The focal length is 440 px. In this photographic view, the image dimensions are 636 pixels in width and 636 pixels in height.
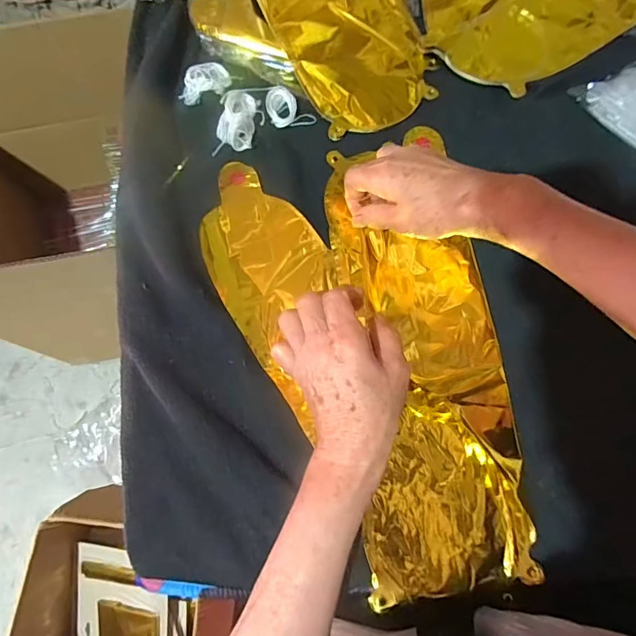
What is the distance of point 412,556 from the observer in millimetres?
330

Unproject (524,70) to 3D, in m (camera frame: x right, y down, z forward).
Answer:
(0.213, -0.256, 0.452)

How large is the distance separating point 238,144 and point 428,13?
0.254 meters

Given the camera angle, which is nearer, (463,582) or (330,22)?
(463,582)

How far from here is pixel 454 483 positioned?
0.347 m

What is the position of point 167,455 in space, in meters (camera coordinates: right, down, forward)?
(-0.123, 0.113, 0.358)

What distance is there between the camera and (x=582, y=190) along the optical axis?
1.431 ft

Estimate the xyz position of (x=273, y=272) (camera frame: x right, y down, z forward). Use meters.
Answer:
(-0.041, -0.041, 0.401)

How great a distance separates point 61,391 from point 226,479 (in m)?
0.931

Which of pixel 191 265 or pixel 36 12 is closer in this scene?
pixel 191 265

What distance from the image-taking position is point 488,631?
0.423 meters

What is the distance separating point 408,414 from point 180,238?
25.9cm

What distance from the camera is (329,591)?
28.6 cm

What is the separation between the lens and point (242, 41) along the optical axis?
0.463 m

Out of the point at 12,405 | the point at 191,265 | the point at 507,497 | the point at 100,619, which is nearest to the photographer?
the point at 507,497

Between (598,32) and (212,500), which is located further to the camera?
(598,32)

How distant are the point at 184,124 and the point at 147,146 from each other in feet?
0.150

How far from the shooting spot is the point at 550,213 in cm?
29.2

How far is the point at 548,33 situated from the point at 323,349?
0.436 meters

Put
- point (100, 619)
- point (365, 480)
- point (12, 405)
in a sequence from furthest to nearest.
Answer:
point (12, 405), point (100, 619), point (365, 480)

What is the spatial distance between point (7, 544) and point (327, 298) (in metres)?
1.084

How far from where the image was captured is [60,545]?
75.4 cm

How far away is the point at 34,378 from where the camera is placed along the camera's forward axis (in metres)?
1.091
